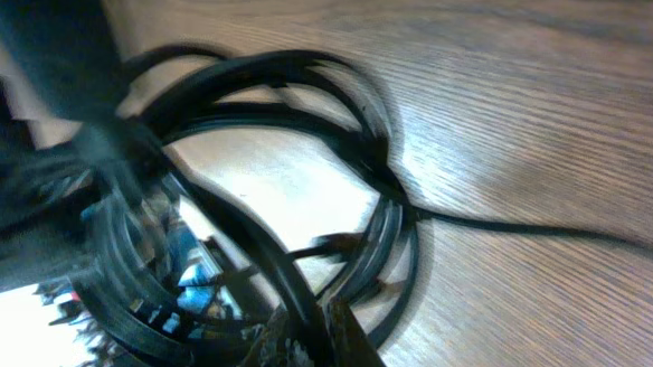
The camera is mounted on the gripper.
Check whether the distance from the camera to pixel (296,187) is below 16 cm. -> Nope
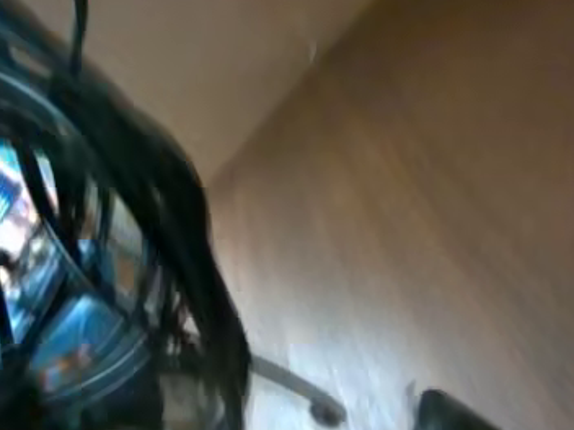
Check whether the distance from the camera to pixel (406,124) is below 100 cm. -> Yep
